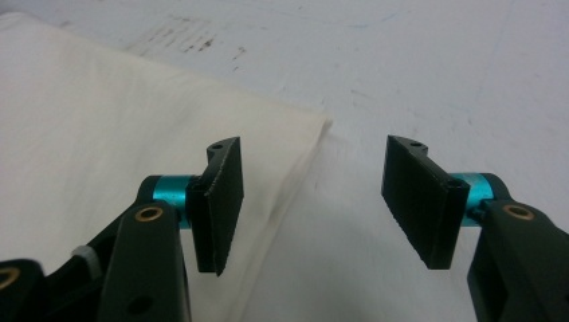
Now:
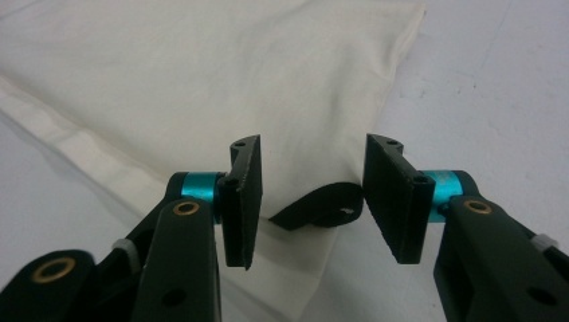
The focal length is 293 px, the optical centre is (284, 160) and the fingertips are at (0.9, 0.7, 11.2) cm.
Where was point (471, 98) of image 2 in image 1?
[467, 136]
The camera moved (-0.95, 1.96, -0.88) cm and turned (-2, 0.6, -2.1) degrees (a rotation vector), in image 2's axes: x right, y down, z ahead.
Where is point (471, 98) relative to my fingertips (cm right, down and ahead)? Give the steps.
In image 1: (467, 136)
Lens distortion: small
Without the rotation = (467, 136) rotated by (2, -0.6, 2.1) degrees = (464, 133)
Shift in y = 133 - 98 = 35 px
Pixels from centre = 133 - 160 = -27 px
Depth = (focal length * move down - pixels from centre * move ahead) / shift = (293 * 1.96 - (-27) * (-0.88)) / 35 = (574.28 - 23.76) / 35 = 550.52 / 35 = 15.7 cm
Right of the camera ~ 10.2 cm
Down from the camera ~ -3.4 cm
From the fingertips = (right, down, depth) - fingertips = (10.2, -3.4, 15.7) - (0.9, 0.7, 11.2) = (9.3, -4.1, 4.5) cm
Would closing now pinch that exact spot? no
